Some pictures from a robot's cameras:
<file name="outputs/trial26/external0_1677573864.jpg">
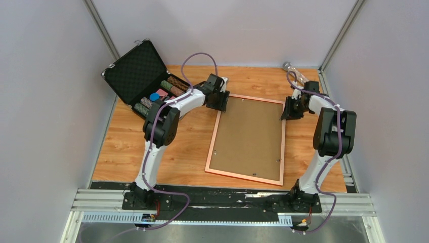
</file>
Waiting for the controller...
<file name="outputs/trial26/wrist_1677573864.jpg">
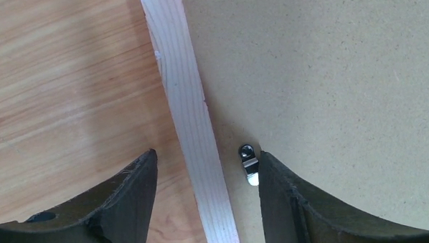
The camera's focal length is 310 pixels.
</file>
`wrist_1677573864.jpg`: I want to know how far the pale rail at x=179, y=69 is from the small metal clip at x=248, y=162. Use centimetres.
5.8

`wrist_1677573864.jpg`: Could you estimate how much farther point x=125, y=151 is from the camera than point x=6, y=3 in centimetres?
2.7

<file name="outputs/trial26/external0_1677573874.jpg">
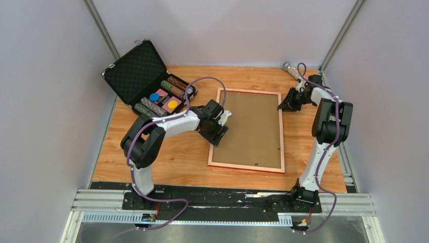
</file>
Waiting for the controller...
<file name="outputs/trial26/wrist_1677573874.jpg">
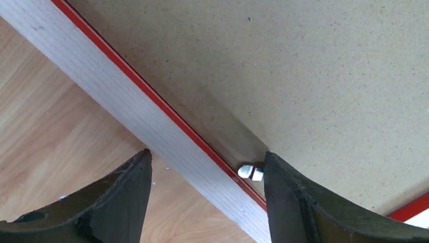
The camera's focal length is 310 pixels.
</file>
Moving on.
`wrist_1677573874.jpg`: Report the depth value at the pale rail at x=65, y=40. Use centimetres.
10.3

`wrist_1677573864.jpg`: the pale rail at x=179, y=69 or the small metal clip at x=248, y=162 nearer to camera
pale rail

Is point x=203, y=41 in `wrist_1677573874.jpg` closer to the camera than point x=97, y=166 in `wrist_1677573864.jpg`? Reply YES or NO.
YES

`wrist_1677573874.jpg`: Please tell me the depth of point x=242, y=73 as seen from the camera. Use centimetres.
13.3

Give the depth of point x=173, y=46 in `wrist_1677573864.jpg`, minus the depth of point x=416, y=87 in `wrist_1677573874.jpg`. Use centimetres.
-2.8

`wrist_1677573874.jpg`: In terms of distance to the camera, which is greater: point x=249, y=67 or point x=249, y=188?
point x=249, y=188

